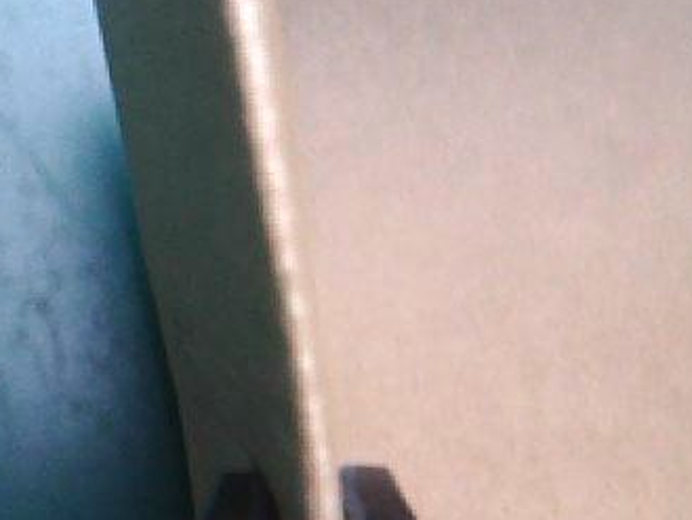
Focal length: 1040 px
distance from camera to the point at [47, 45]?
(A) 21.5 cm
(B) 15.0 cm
(A)
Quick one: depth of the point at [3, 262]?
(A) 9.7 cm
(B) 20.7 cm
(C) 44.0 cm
(B)
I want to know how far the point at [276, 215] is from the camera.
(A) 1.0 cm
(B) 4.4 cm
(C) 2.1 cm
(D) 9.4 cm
(D)
